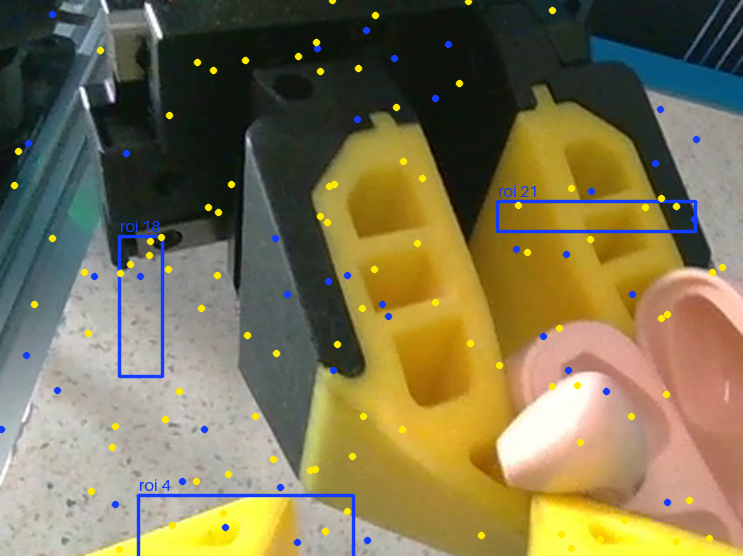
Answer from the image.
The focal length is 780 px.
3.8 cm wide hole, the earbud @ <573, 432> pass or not yes
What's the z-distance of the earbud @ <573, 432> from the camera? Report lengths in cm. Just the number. 8.4
